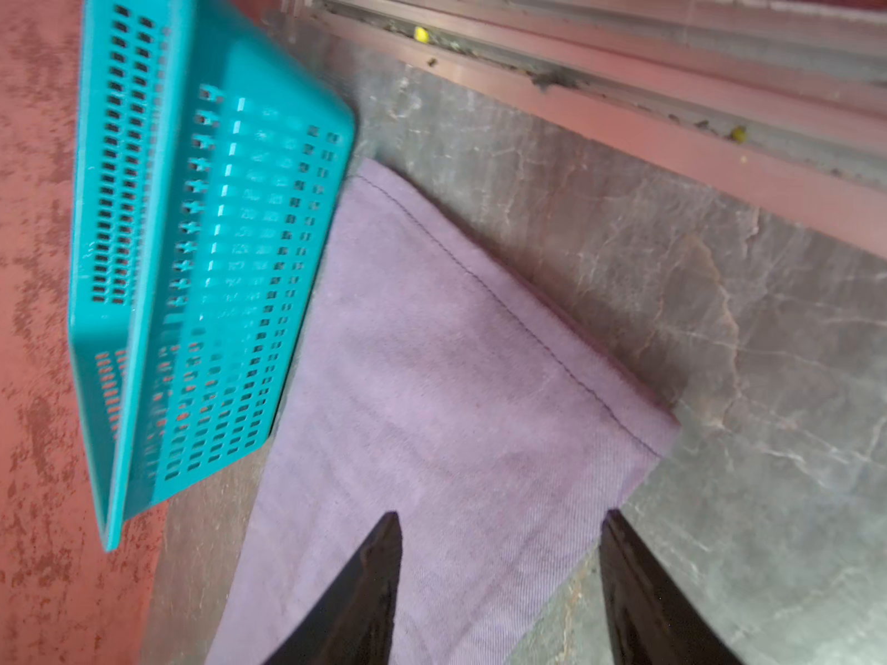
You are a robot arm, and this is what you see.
the teal perforated basket seen at [215, 139] offset from fingertips along pointing direction (inches) ... 5.4
the teal perforated basket seen at [215, 139] up/down from approach axis (gripper frame) (inches) ... 3.2 up
TCP lateral offset to the teal perforated basket seen at [215, 139] (inches) ... 5.5 left
the cloth seen at [463, 417] ahead of fingertips along the gripper's axis (inches) ... 3.5
the cloth seen at [463, 417] lateral offset from the jaws (inches) ... 0.7 left
